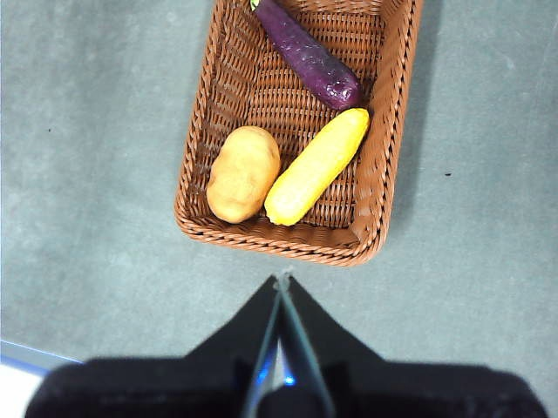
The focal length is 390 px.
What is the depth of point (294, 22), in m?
0.38
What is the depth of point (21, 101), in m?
0.50
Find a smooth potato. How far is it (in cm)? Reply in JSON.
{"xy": [243, 173], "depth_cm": 34.8}
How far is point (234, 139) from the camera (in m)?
0.35
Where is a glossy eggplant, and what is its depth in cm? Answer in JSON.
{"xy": [307, 54], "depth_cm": 37.0}
